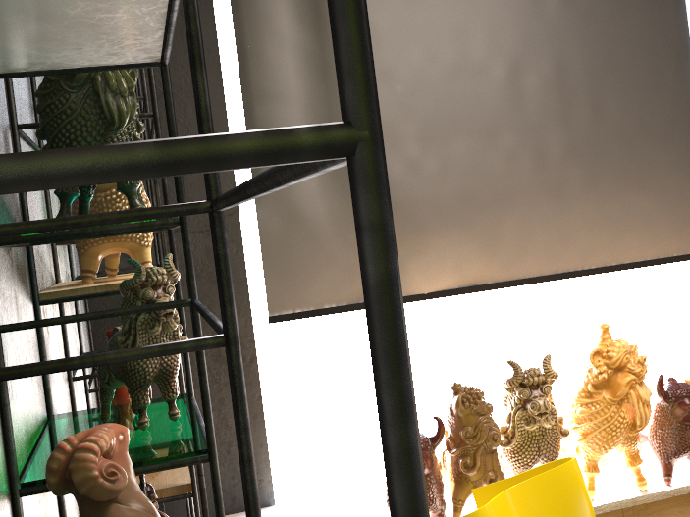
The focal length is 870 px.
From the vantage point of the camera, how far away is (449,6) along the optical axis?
147 inches

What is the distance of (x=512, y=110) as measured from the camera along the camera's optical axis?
383 centimetres

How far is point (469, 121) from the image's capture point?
12.4ft

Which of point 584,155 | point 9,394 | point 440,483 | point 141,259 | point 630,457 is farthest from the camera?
point 584,155

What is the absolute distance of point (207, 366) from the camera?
3.53 metres

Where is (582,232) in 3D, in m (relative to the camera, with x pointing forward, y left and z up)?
(3.91, -1.07, 0.12)

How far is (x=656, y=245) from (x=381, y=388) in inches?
158

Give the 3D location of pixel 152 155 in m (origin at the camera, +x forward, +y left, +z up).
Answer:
(0.24, 0.05, 0.03)

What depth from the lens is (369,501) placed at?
351cm

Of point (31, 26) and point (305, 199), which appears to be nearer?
point (31, 26)

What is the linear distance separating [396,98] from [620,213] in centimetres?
118

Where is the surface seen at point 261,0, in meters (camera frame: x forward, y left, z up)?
(3.56, 0.35, 1.07)

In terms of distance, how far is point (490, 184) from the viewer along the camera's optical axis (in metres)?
3.79

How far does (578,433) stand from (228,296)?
111 inches

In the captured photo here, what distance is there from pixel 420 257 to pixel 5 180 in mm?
3507

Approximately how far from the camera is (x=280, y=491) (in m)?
3.78

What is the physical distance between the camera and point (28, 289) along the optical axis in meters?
1.60

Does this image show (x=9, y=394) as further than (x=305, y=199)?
No

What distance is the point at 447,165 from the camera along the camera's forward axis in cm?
374

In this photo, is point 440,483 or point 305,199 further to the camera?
point 305,199

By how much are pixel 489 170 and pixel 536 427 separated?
1.18m

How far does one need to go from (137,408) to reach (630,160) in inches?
122

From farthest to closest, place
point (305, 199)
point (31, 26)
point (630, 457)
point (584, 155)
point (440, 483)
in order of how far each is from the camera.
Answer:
point (584, 155), point (305, 199), point (630, 457), point (440, 483), point (31, 26)
